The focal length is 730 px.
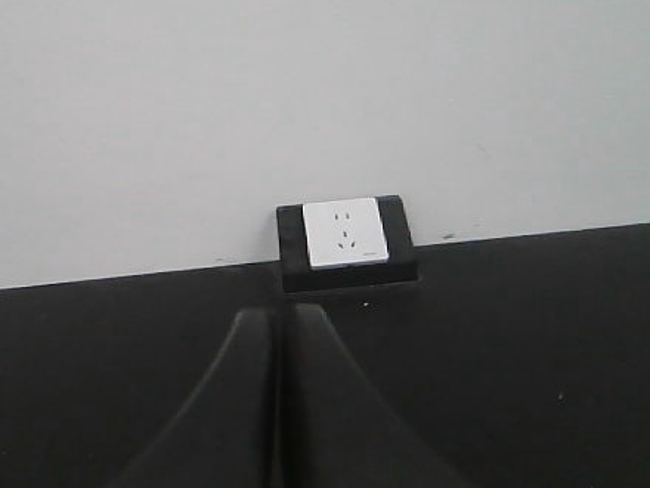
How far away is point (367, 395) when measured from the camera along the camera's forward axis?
0.292ft

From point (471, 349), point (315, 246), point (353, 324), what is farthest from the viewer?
point (315, 246)

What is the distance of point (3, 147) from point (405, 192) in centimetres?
45.9

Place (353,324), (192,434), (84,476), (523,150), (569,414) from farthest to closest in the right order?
(523,150) → (353,324) → (569,414) → (84,476) → (192,434)

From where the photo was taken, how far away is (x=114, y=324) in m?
0.744

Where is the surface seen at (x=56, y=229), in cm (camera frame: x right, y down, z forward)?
(-31.1, -1.6, 82.5)

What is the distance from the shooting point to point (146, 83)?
2.525 ft

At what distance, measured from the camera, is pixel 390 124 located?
819mm

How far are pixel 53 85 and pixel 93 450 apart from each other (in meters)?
0.398

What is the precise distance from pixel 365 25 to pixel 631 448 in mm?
472

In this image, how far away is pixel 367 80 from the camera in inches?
31.30

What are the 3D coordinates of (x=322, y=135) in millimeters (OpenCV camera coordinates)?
(-3, -123, 815)

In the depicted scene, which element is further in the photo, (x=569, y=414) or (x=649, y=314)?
(x=649, y=314)

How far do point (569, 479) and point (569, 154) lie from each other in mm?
445

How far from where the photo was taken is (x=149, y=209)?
82.8 centimetres

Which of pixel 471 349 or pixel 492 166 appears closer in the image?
pixel 471 349

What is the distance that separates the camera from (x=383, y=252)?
2.591ft

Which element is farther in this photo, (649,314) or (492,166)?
(492,166)

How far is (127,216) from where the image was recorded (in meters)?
0.828

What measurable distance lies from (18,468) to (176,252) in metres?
0.343

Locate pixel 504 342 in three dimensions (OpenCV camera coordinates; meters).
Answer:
(0.160, 0.087, 0.674)

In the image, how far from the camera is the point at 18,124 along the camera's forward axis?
0.772 metres

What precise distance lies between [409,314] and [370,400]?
647 mm
